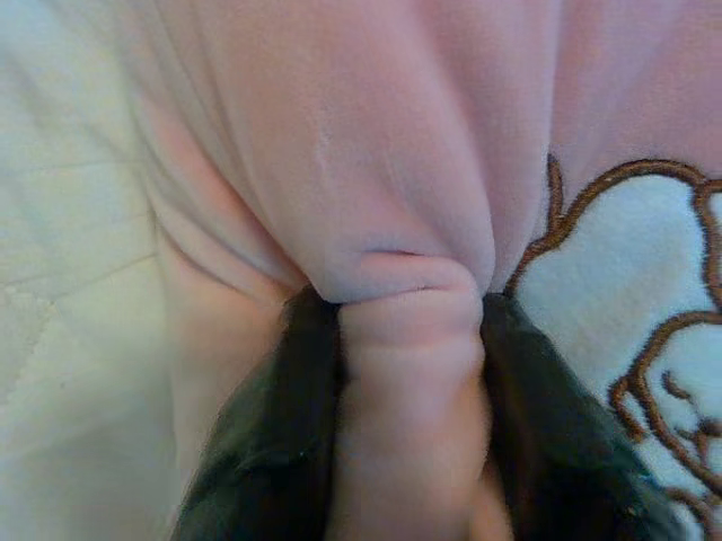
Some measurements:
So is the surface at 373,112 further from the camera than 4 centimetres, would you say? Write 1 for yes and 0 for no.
1
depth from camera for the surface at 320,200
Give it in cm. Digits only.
7.1
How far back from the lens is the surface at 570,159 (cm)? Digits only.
8.6
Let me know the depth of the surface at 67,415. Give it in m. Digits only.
0.110
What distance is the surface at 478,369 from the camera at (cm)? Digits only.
7.5
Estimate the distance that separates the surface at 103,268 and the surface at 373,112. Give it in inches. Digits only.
3.3
